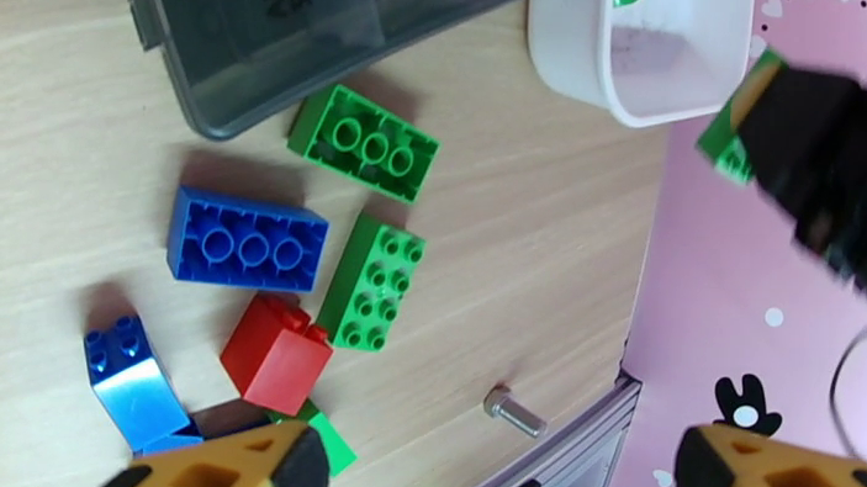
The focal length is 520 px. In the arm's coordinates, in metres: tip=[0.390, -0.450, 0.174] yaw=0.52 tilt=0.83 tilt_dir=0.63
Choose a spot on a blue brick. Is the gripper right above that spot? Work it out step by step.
Blue brick: pixel (227, 241)
Going straight down, the gripper lands at: (232, 233)
Offset right in the image ≈ -0.002 m
Offset up in the image ≈ -0.002 m
Image right, in the arm's axes = (cos(yaw), sin(yaw)) = (cos(0.52), sin(0.52)) = (0.868, 0.497)
Image up, in the arm's axes = (-sin(yaw), cos(yaw)) = (-0.497, 0.868)
Move = offset right * image right + offset up * image up = -0.002 * (0.868, 0.497) + (-0.002) * (-0.497, 0.868) = (-0.001, -0.003) m
Target = tip + move = (0.390, -0.450) + (-0.001, -0.003) = (0.389, -0.453) m
Distance to move = sqrt((-0.001)^2 + (-0.003)^2) = 0.003 m
Lined up (within 0.02 m)? 0.003 < 0.02, so yes
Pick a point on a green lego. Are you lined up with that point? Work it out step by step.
Green lego: pixel (344, 133)
Going straight down, the gripper lands at: (232, 233)
Offset right in the image ≈ 0.057 m
Offset up in the image ≈ 0.025 m
Image right, in the arm's axes = (cos(yaw), sin(yaw)) = (cos(0.52), sin(0.52)) = (0.868, 0.497)
Image up, in the arm's axes = (-sin(yaw), cos(yaw)) = (-0.497, 0.868)
Move = offset right * image right + offset up * image up = 0.057 * (0.868, 0.497) + 0.025 * (-0.497, 0.868) = (0.037, 0.050) m
Target = tip + move = (0.390, -0.450) + (0.037, 0.050) = (0.427, -0.400) m
Distance to move = sqrt(0.037^2 + 0.050^2) = 0.062 m
Lined up (within 0.02 m)? 0.062 >= 0.02, so no
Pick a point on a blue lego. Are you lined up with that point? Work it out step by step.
Blue lego: pixel (128, 381)
Going straight down, the gripper lands at: (232, 233)
Offset right in the image ≈ -0.062 m
Offset up in the image ≈ -0.038 m
Image right, in the arm's axes = (cos(yaw), sin(yaw)) = (cos(0.52), sin(0.52)) = (0.868, 0.497)
Image up, in the arm's axes = (-sin(yaw), cos(yaw)) = (-0.497, 0.868)
Move = offset right * image right + offset up * image up = -0.062 * (0.868, 0.497) + (-0.038) * (-0.497, 0.868) = (-0.035, -0.064) m
Target = tip + move = (0.390, -0.450) + (-0.035, -0.064) = (0.355, -0.514) m
Distance to move = sqrt((-0.035)^2 + (-0.064)^2) = 0.073 m
Lined up (within 0.02 m)? 0.073 >= 0.02, so no
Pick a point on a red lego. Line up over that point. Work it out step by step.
Red lego: pixel (275, 355)
Going straight down, the gripper lands at: (232, 233)
Offset right in the image ≈ 0.002 m
Offset up in the image ≈ -0.054 m
Image right, in the arm's axes = (cos(yaw), sin(yaw)) = (cos(0.52), sin(0.52)) = (0.868, 0.497)
Image up, in the arm's axes = (-sin(yaw), cos(yaw)) = (-0.497, 0.868)
Move = offset right * image right + offset up * image up = 0.002 * (0.868, 0.497) + (-0.054) * (-0.497, 0.868) = (0.029, -0.046) m
Target = tip + move = (0.390, -0.450) + (0.029, -0.046) = (0.419, -0.496) m
Distance to move = sqrt(0.029^2 + (-0.046)^2) = 0.054 m
Lined up before moving (within 0.02 m)? 0.054 >= 0.02, so no
